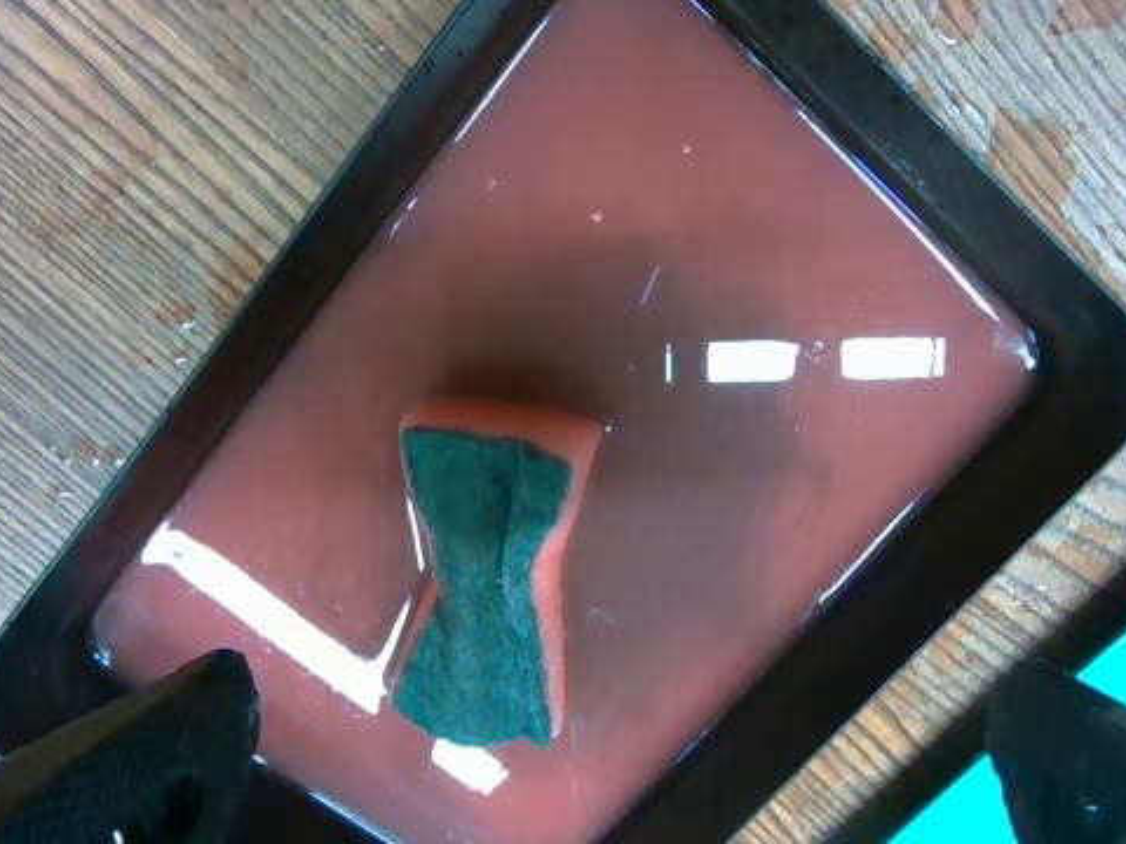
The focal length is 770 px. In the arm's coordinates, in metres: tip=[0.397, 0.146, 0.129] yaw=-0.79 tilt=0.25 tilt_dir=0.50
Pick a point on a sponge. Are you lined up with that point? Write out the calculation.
Sponge: at (496, 455)
Going straight down, the gripper lands at: (593, 445)
Error right in the image ≈ -0.025 m
Error up in the image ≈ 0.003 m
Image right, in the arm's axes = (cos(yaw), sin(yaw)) = (cos(-0.79), sin(-0.79)) = (0.704, -0.710)
Image up, in the arm's axes = (-sin(yaw), cos(yaw)) = (0.710, 0.704)
Move = error right · image right + error up · image up = -0.025 · (0.704, -0.710) + 0.003 · (0.710, 0.704) = (-0.015, 0.020) m
Target = tip + move = (0.397, 0.146) + (-0.015, 0.020) = (0.382, 0.166) m
Length of the move = √((-0.015)² + 0.020²) = 0.025 m
Lined up (within 0.02 m)? 0.025 ≥ 0.02, so no
